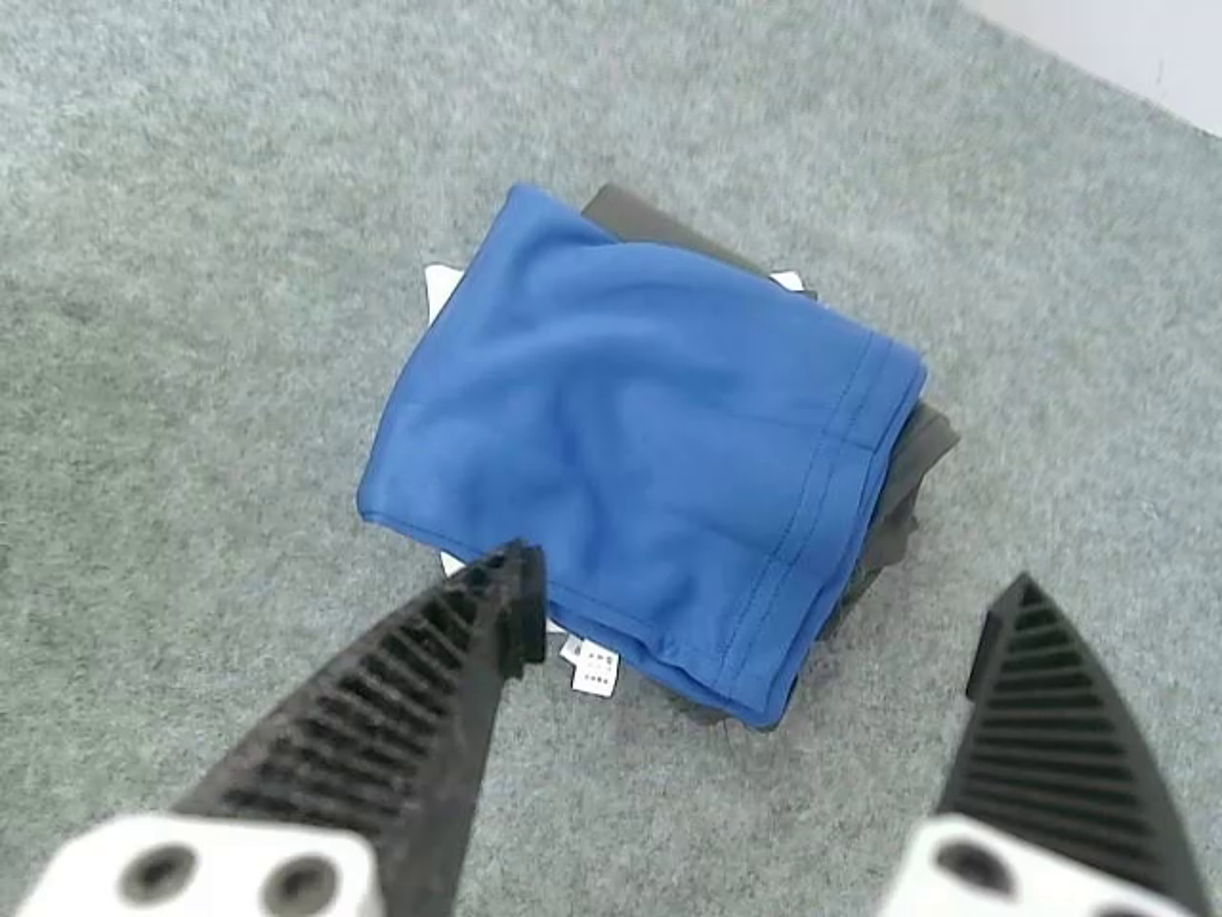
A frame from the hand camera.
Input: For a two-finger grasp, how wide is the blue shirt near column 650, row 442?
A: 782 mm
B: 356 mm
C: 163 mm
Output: C: 163 mm
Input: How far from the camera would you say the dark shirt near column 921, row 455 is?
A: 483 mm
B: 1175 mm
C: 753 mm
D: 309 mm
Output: D: 309 mm
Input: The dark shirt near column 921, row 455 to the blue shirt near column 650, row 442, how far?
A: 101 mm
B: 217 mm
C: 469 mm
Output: A: 101 mm
